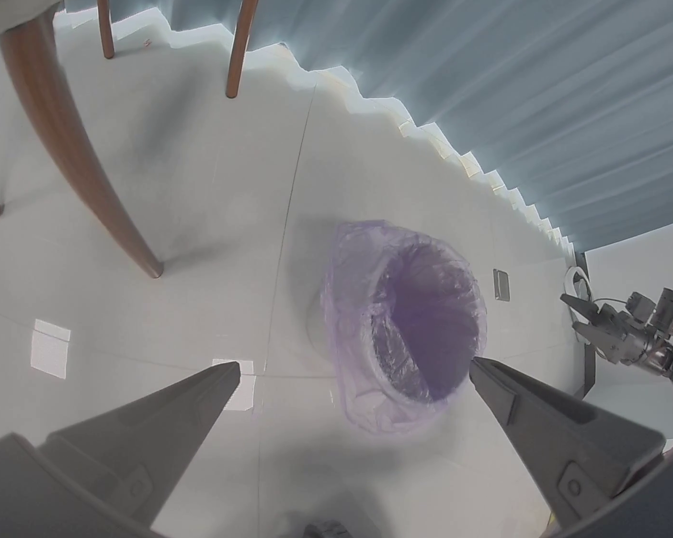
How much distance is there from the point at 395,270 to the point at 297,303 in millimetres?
246

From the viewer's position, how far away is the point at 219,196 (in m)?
0.436

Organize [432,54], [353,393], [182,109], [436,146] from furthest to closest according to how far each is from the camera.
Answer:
[436,146]
[432,54]
[182,109]
[353,393]

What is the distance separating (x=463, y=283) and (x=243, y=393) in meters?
0.416

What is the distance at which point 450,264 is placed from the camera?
0.365 m

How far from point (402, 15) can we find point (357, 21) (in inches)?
4.33

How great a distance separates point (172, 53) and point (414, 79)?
2.231 ft

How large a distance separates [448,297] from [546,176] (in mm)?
943

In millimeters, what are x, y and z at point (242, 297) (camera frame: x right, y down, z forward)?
(-167, 52, 432)

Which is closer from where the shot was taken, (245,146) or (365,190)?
(245,146)

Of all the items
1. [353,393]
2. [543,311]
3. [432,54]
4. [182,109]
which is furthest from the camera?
[543,311]

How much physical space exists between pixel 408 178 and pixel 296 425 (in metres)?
0.682

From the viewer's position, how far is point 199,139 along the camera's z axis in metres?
0.430

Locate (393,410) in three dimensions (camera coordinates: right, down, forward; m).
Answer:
(0.065, 0.167, 0.267)

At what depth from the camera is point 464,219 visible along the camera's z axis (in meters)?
0.782

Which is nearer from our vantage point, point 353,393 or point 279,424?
point 353,393

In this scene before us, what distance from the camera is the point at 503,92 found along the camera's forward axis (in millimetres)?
542

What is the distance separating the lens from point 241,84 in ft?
1.595

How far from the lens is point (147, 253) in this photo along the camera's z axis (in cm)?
27.7

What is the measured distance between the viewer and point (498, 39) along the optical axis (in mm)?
386

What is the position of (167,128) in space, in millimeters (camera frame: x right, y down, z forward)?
(-350, -274, 401)

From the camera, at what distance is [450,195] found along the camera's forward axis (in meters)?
0.767

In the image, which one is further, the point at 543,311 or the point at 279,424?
the point at 543,311
